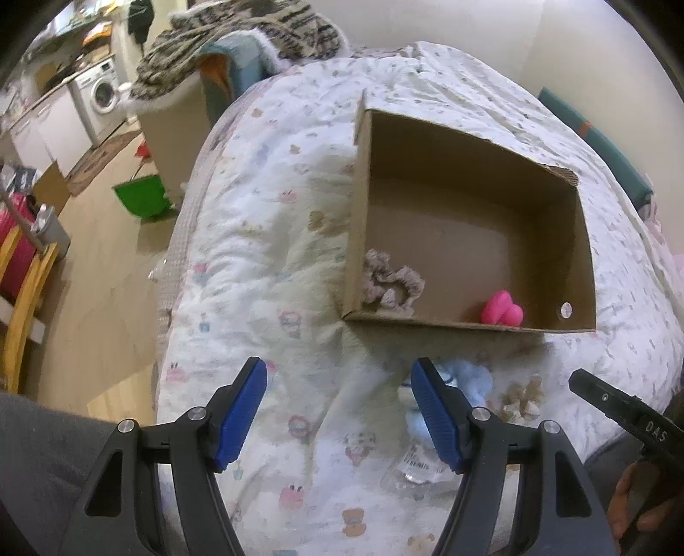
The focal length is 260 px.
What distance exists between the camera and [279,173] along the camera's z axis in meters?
0.331

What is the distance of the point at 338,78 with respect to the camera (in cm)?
59.2

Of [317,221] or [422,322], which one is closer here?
[422,322]

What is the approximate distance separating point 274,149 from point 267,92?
159mm

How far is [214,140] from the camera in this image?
35.9 centimetres

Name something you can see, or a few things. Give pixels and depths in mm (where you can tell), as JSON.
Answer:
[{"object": "washing machine", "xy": [103, 92]}, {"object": "green bucket", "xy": [139, 195], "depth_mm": 775}, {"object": "wooden floor", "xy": [107, 273]}, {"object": "wall", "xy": [449, 21]}]

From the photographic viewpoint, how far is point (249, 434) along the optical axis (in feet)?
0.643

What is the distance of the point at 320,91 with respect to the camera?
0.511 meters

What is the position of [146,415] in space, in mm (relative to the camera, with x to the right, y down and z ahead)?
(-475, 306, 467)

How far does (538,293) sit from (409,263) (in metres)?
0.201

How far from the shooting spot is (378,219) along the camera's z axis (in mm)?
287

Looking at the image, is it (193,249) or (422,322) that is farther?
(193,249)

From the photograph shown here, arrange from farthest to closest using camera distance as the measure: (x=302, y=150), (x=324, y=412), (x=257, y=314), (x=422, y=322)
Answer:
1. (x=302, y=150)
2. (x=257, y=314)
3. (x=324, y=412)
4. (x=422, y=322)

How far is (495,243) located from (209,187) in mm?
381

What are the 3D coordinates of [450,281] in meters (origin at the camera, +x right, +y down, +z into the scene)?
(0.127, -0.011, 0.279)

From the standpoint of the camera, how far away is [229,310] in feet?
0.768

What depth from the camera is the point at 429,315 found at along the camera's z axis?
0.880 feet

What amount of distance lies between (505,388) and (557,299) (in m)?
0.142
